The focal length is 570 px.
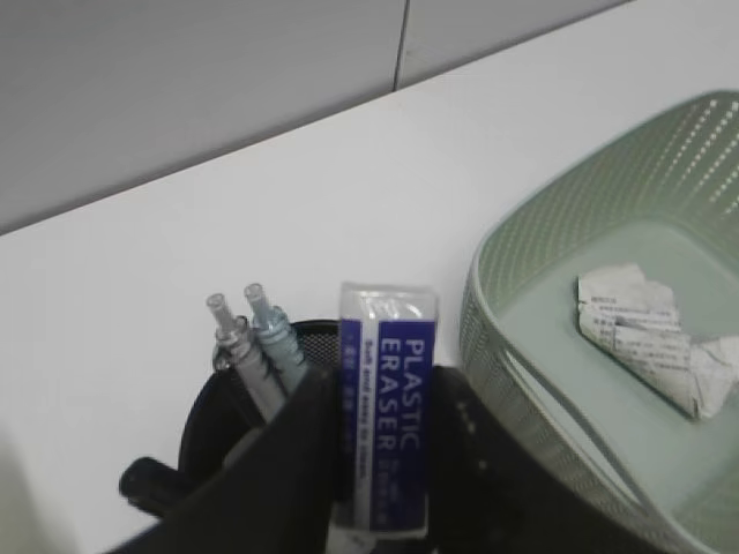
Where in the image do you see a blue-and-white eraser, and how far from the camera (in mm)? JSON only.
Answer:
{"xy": [388, 330], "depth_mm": 102}

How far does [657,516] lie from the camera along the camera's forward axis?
17.2 centimetres

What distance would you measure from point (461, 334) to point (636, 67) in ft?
0.985

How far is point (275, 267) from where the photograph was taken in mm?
308

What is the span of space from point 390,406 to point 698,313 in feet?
0.892

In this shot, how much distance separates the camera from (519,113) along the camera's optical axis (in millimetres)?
390

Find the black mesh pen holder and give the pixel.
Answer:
[198, 431]

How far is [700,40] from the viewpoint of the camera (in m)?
0.456

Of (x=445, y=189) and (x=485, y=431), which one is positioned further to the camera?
(x=445, y=189)

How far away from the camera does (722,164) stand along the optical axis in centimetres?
30.8

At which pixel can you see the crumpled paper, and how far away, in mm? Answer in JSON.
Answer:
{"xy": [652, 347], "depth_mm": 275}

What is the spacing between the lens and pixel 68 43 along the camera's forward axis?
0.860ft

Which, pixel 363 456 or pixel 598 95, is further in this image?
pixel 598 95

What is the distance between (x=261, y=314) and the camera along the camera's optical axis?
0.168 meters

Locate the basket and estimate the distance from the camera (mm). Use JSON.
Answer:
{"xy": [543, 247], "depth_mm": 292}

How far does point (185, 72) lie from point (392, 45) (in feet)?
0.465

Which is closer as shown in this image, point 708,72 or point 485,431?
point 485,431

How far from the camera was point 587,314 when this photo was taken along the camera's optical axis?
0.960 ft

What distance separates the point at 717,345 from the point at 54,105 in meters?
0.340

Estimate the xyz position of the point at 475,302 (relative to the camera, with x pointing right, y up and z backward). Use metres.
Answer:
(0.039, -0.018, -0.209)

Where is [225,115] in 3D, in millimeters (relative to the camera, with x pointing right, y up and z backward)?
(-87, 84, -344)
